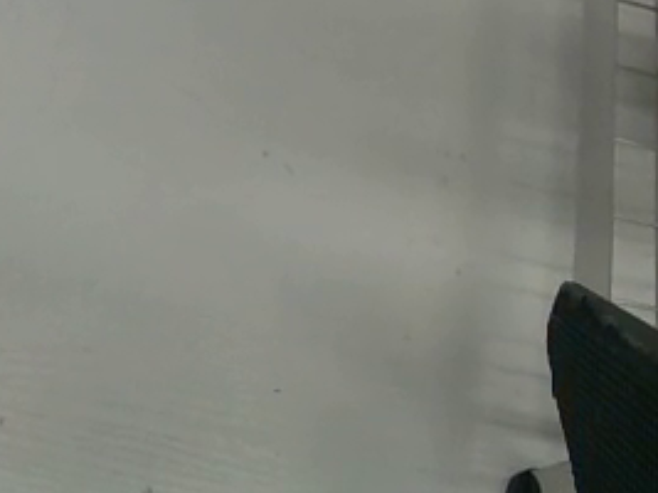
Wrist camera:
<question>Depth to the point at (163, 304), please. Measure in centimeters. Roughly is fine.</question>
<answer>40 cm</answer>
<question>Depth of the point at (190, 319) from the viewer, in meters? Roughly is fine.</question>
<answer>0.40 m</answer>
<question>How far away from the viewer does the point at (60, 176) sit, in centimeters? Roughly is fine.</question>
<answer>40 cm</answer>
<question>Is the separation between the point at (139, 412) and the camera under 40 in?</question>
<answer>yes</answer>
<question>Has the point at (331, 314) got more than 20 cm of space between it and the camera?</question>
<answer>yes</answer>
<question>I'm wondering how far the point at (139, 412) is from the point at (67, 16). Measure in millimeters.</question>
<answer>184 mm</answer>
